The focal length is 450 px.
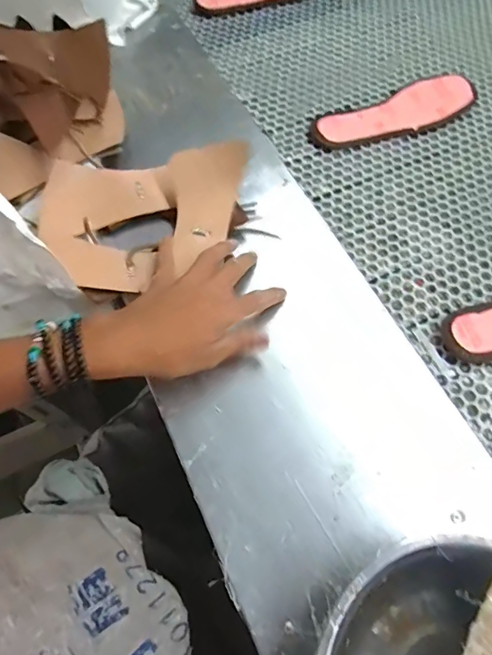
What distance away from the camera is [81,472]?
50.5 cm

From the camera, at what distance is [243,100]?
0.62 metres

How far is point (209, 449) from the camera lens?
0.39 meters

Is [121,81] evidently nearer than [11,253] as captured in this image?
No

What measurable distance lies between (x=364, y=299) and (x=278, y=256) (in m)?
0.10

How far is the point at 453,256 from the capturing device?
51.2 cm

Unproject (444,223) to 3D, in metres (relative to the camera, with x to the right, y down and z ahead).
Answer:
(0.237, -0.125, 0.533)

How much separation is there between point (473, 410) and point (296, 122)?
16.96 inches

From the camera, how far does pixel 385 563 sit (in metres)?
0.30

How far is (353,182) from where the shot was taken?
56.2 centimetres

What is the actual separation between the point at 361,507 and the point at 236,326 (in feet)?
0.60

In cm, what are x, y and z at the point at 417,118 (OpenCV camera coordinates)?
(23.2, -28.3, 60.3)

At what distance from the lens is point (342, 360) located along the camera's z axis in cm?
44.0

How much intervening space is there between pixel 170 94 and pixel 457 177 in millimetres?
391

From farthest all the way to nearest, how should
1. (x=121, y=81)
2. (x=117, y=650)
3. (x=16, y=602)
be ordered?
(x=121, y=81) > (x=117, y=650) > (x=16, y=602)

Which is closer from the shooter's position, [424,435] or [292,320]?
[424,435]

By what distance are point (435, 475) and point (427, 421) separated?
0.05 metres

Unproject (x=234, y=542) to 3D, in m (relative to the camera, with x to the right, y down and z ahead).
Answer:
(-0.010, 0.173, 0.358)

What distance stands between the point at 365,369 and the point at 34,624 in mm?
333

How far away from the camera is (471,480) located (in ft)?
1.28

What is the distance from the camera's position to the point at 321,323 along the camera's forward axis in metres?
0.46

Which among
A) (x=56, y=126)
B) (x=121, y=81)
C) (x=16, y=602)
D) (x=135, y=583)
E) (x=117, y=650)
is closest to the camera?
(x=16, y=602)

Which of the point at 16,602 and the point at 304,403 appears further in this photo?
the point at 304,403
